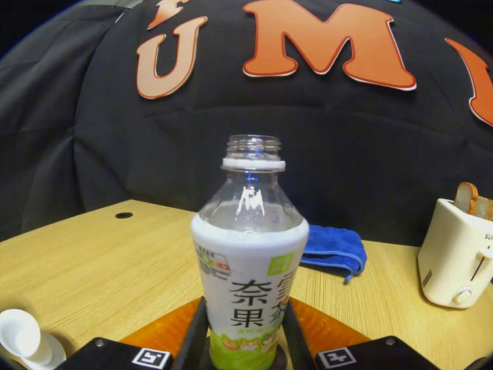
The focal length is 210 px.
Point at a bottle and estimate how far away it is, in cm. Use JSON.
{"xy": [248, 223], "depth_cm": 8.5}
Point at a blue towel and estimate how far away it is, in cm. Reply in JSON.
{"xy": [335, 250], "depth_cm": 31.6}
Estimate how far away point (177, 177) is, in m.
0.529
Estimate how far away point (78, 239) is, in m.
0.372
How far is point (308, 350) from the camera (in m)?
0.077
